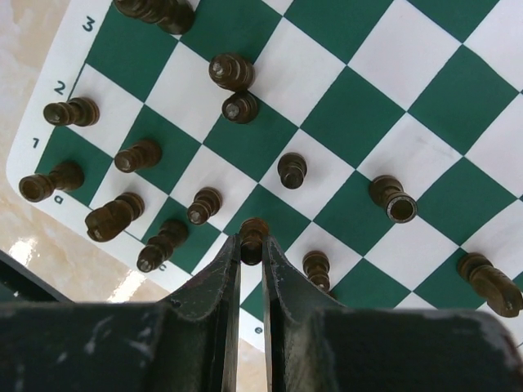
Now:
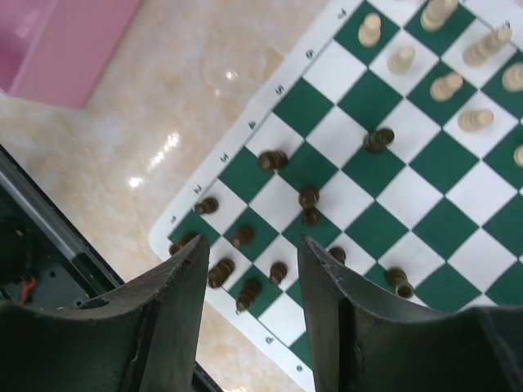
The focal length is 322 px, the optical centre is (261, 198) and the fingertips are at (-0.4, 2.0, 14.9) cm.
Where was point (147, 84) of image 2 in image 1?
out of view
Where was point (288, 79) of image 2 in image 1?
out of view
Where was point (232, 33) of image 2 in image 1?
out of view
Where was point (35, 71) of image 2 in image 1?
out of view
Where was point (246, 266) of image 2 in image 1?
[160, 201]
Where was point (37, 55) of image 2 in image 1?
out of view
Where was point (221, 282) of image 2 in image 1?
[115, 231]
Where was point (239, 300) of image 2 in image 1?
[142, 255]
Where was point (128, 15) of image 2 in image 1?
out of view
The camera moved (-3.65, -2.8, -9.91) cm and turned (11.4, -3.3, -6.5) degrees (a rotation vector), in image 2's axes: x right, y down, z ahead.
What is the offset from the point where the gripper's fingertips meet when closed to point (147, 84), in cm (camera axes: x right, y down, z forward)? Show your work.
In image 1: out of view, so can't triangulate
Estimated depth ≈ 28.7 cm
Right of the camera ≈ -10.3 cm
Down from the camera ≈ -10.3 cm
Offset = (right, down, depth) − fingertips = (-10.3, -10.3, 28.7) − (-0.4, 2.0, 14.9) = (-9.9, -12.3, 13.8) cm
If I closed now, would that point be between the fingertips? no
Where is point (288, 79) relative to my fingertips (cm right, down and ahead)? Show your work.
In image 1: out of view, so can't triangulate
Estimated depth ≈ 26.2 cm
Right of the camera = (x − centre x) × depth / focal length = (288 − 261) × 26.2 / 322 = 2.2 cm
Down from the camera = (y − centre y) × depth / focal length = (79 − 198) × 26.2 / 322 = -9.7 cm
Offset = (right, down, depth) − fingertips = (2.2, -9.7, 26.2) − (-0.4, 2.0, 14.9) = (2.6, -11.7, 11.3) cm
If I closed now, would that point be between the fingertips? no
